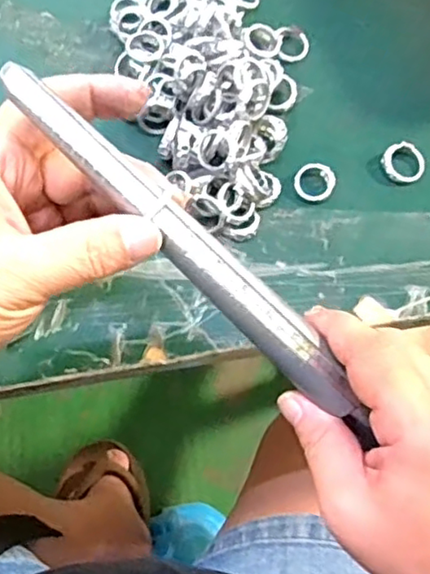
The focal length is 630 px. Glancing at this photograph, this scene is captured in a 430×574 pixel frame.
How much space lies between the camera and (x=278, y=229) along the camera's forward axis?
13.24 inches

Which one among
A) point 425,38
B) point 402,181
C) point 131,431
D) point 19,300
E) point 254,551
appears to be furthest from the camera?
point 131,431

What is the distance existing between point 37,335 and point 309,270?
0.463 feet

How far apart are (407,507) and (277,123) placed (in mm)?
202

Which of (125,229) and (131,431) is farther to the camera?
(131,431)

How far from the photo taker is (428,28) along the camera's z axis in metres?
0.397

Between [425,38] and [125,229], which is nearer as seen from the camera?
[125,229]

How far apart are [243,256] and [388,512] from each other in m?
0.148

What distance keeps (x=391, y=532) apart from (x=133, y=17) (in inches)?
11.87

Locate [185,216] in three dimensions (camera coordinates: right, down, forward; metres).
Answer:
(-0.011, -0.026, 0.236)

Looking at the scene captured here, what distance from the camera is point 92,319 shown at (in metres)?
0.311

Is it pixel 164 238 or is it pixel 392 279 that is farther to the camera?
pixel 392 279

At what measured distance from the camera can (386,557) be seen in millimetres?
233

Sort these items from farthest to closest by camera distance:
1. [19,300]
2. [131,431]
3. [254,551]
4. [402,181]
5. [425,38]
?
[131,431]
[254,551]
[425,38]
[402,181]
[19,300]

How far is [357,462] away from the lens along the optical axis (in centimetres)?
25.0

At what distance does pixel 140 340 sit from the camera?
1.014 ft

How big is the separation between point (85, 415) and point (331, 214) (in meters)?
0.740

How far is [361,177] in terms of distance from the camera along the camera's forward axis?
35.1 cm

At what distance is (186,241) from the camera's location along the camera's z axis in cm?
23.6

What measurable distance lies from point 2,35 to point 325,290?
240 millimetres

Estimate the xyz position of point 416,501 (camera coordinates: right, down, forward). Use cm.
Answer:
(7.1, 7.6, 22.3)

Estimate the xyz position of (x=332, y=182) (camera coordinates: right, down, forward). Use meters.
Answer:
(0.062, -0.055, 0.344)

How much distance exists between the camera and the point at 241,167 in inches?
12.89
